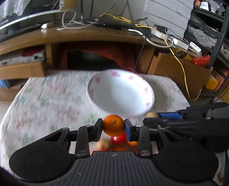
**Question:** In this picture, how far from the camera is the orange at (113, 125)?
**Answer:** approximately 138 mm

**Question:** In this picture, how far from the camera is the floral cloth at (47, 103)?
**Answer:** approximately 240 mm

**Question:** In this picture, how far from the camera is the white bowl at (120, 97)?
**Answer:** approximately 295 mm

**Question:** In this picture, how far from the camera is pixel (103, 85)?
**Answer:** approximately 312 mm

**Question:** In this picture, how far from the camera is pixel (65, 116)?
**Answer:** approximately 228 mm

